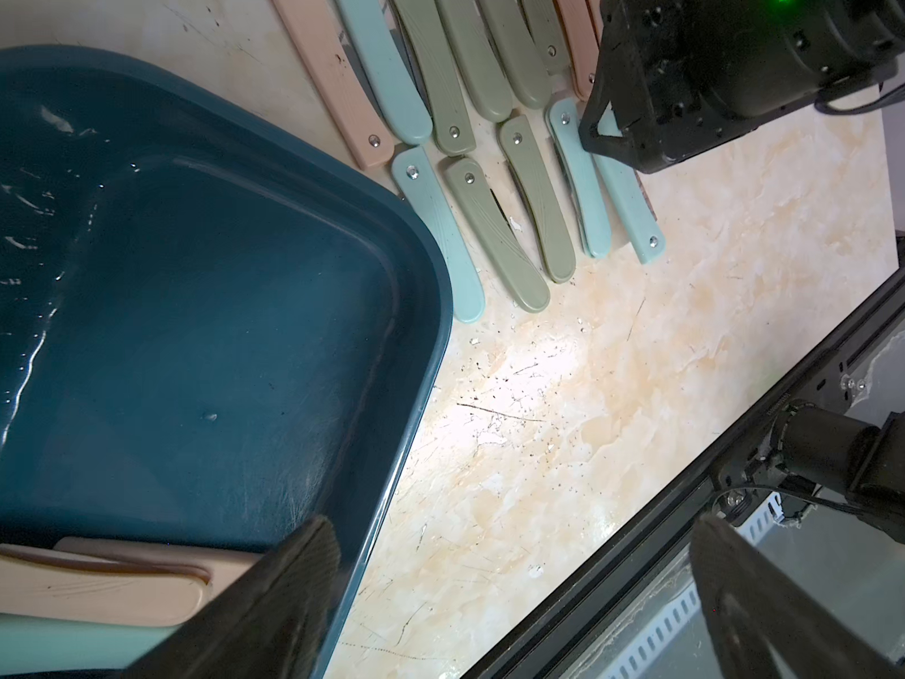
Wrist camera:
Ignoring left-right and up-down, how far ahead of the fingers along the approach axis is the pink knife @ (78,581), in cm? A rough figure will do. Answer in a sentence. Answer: Measured along the approach axis, the fingertips are short of the pink knife @ (78,581) by 3 centimetres.
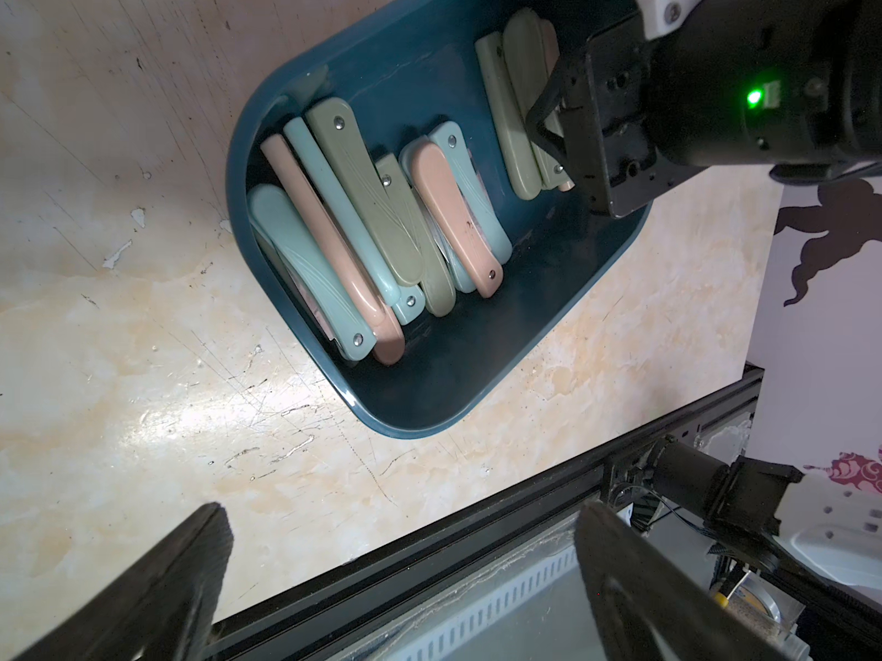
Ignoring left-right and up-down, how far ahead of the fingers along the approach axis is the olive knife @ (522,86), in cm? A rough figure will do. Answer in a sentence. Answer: Measured along the approach axis, the fingertips are short of the olive knife @ (522,86) by 20 centimetres.
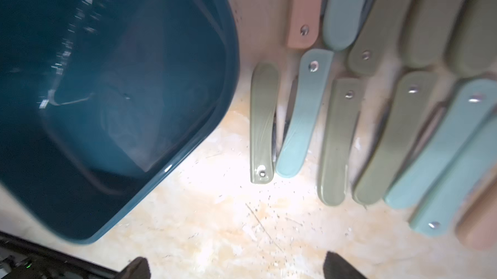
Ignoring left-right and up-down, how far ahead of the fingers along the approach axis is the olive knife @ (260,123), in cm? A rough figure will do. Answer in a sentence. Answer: Measured along the approach axis, the fingertips are short of the olive knife @ (260,123) by 10 centimetres.
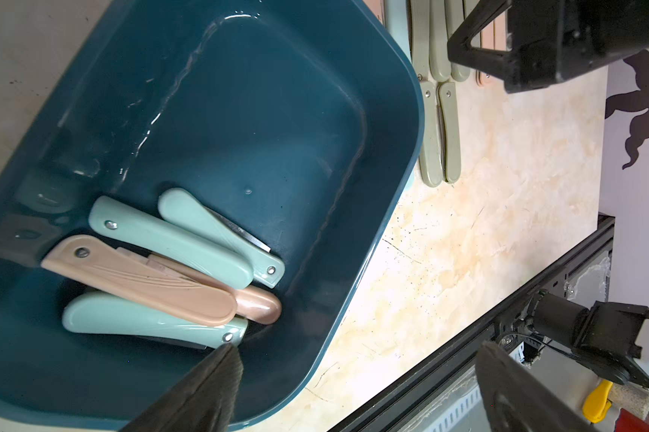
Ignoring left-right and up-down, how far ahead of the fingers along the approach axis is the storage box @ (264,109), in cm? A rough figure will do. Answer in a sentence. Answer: Measured along the approach axis, the fingertips are short of the storage box @ (264,109) by 14 centimetres.
